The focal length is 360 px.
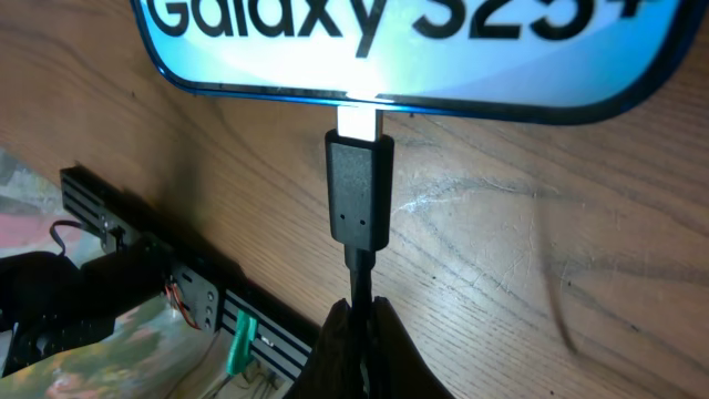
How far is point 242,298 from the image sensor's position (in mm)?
350

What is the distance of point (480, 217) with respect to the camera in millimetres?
230

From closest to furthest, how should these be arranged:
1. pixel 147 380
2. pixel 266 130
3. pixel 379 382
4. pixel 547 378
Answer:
1. pixel 379 382
2. pixel 547 378
3. pixel 266 130
4. pixel 147 380

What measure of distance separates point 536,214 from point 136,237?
1.283 feet

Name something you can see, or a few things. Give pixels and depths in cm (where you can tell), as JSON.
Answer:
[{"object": "phone", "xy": [421, 55], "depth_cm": 5.4}, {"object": "charger cable", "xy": [360, 276]}]

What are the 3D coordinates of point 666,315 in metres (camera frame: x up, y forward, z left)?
(-0.063, 0.192, -0.170)

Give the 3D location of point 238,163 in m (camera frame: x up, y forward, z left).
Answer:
(0.031, 0.321, 0.100)

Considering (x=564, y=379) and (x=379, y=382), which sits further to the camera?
(x=564, y=379)

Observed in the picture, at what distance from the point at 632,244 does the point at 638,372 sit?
3.12 inches

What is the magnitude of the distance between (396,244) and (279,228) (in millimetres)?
111

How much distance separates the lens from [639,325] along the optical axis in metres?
0.199

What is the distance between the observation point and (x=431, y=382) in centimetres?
6.0

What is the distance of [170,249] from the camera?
0.375m

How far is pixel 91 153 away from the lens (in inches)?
17.39

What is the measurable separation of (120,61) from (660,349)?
1.624ft

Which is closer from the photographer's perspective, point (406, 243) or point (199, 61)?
point (199, 61)

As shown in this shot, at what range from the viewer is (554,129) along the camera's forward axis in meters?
0.196

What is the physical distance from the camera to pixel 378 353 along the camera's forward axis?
2.69 inches
